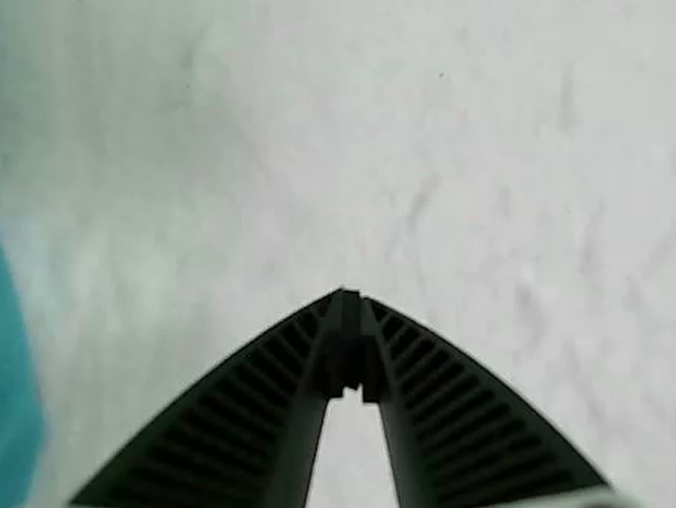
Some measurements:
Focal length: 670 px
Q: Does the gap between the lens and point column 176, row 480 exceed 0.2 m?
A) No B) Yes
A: A
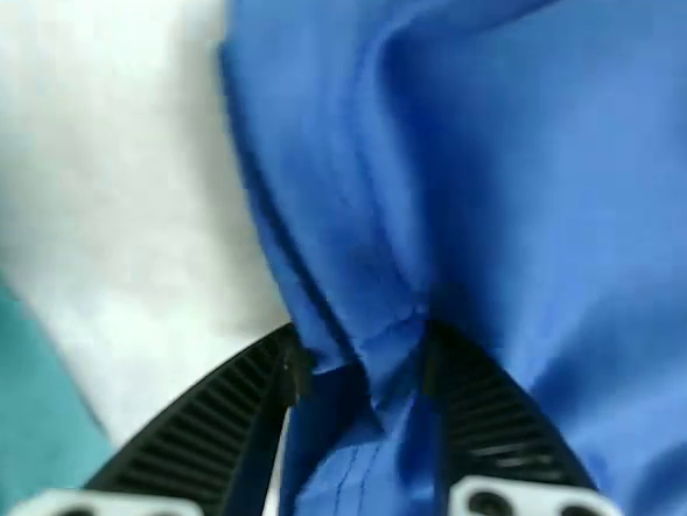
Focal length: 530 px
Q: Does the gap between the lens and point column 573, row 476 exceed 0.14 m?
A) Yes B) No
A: B
